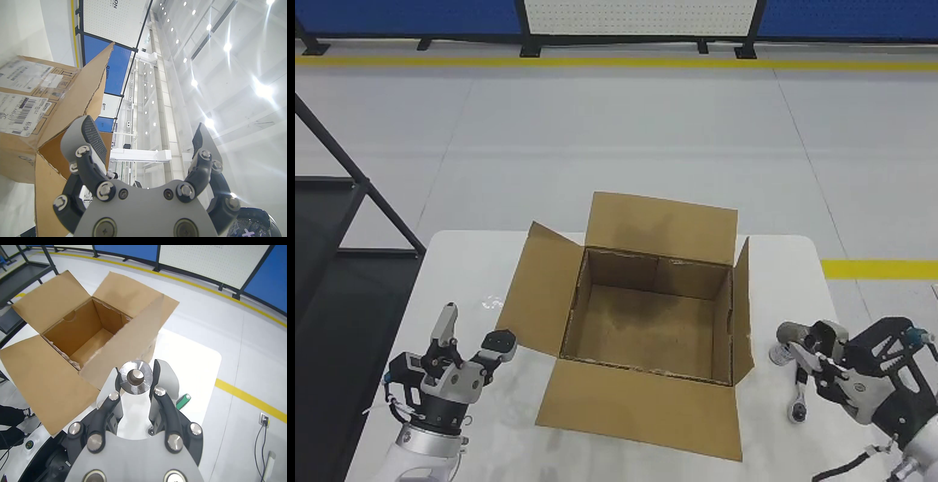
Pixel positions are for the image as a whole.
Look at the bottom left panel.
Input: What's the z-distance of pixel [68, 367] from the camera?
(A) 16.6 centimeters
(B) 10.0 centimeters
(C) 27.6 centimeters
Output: (C) 27.6 centimeters
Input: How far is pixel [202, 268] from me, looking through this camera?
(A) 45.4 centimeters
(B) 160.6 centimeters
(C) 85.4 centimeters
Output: (B) 160.6 centimeters
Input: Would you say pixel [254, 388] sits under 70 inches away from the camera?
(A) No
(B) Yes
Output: (B) Yes
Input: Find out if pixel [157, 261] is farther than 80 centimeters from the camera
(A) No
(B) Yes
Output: (B) Yes
